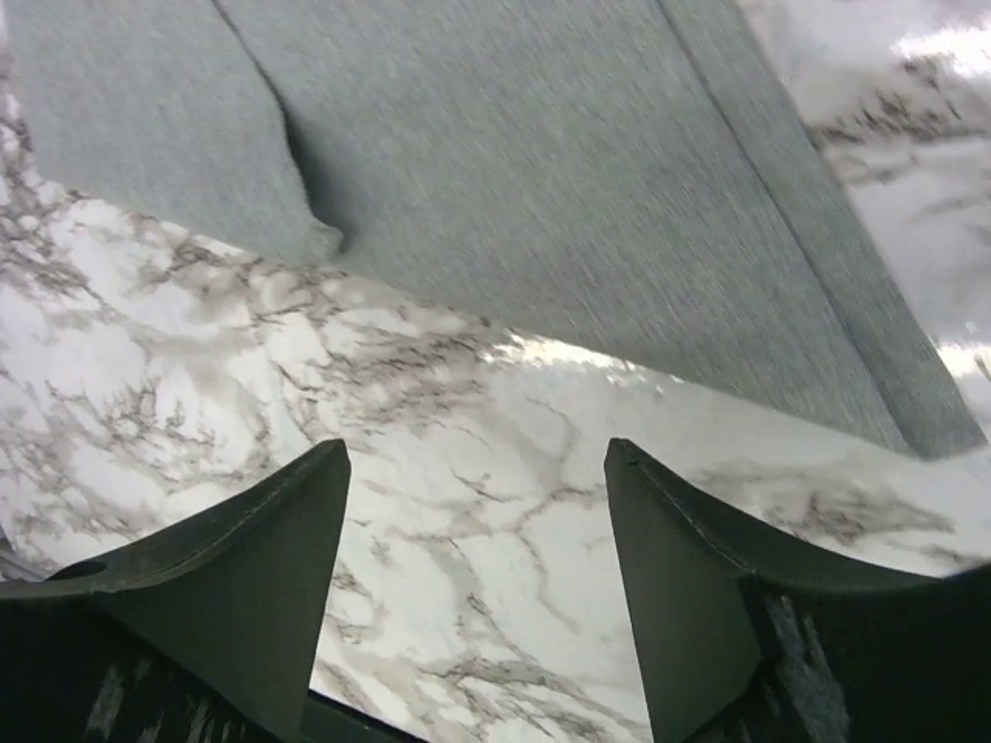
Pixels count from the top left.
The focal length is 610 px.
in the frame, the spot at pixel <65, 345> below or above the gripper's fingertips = above
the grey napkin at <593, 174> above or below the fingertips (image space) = above
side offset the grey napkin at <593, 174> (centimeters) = right by 4
